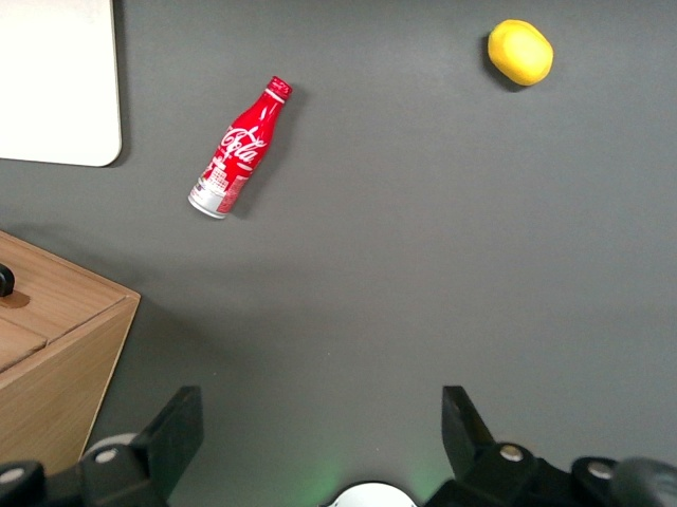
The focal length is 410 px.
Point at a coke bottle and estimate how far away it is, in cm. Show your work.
Location: (238, 149)
Endpoints: (203, 213), (282, 80)
Apparent span = √((282 - 203)² + (213 - 80)²) = 155 px
Real span ≈ 18.7 cm
Depth = focal length × real span / apparent span = 410 × 18.7 / 155 = 49.5 cm
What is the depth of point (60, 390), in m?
0.458
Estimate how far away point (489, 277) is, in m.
0.562
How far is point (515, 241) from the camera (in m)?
0.548
